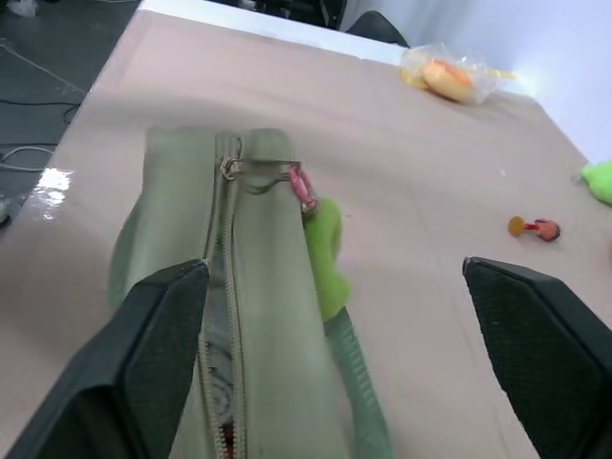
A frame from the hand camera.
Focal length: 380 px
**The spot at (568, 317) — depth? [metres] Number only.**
0.067

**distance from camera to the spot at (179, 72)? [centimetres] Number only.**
50.5

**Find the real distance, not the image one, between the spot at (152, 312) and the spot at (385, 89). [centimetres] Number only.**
63.5

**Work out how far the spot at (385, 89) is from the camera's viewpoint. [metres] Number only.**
0.628

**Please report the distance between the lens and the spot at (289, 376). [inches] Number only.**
5.3

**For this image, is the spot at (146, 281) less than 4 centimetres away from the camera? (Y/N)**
N

